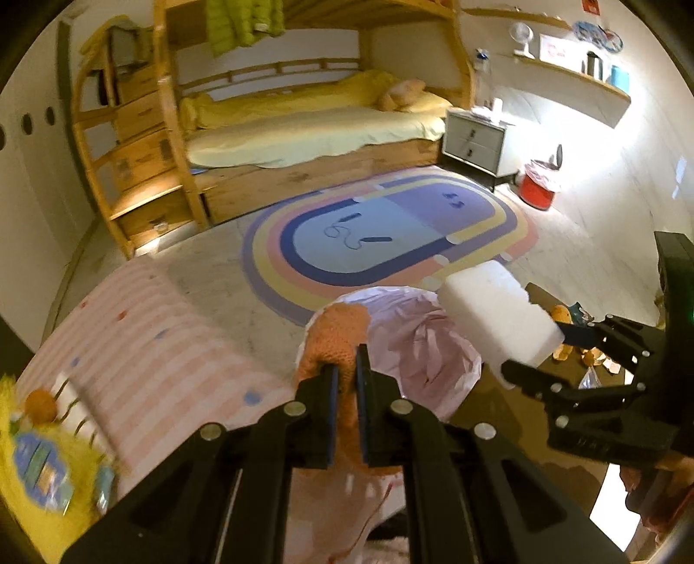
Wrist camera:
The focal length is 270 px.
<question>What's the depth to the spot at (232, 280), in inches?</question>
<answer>I'd say 35.5 in.</answer>
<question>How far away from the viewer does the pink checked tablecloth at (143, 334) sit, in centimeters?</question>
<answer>Its depth is about 22.9 cm.</answer>
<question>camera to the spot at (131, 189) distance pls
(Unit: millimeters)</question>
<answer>Its depth is about 1029 mm.</answer>
